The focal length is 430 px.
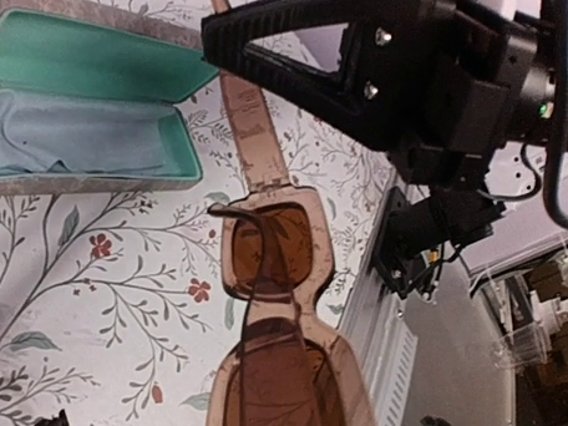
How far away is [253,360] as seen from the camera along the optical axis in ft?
0.39

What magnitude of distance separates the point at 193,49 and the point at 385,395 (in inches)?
13.56

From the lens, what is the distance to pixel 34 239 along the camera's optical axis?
199mm

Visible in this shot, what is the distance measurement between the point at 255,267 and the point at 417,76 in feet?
0.30

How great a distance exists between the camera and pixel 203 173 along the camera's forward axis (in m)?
0.33

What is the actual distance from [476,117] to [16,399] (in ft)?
0.72

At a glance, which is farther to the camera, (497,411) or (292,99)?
(497,411)

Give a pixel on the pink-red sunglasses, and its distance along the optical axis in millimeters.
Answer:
(282, 351), 121 millimeters

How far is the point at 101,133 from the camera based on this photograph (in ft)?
0.84

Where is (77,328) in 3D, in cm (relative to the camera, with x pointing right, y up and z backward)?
(-10.6, -6.0, -19.7)

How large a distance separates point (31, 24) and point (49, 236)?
0.11m

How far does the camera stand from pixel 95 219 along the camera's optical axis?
9.21 inches

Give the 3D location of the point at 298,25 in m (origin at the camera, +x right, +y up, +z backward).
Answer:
(0.006, 0.065, -0.138)

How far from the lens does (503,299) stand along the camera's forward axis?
3.183 feet

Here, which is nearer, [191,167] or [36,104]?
[36,104]

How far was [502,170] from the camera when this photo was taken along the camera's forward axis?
0.44 metres

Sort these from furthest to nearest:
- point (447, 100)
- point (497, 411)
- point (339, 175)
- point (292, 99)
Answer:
point (497, 411) > point (339, 175) > point (292, 99) > point (447, 100)

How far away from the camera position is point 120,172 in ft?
0.84
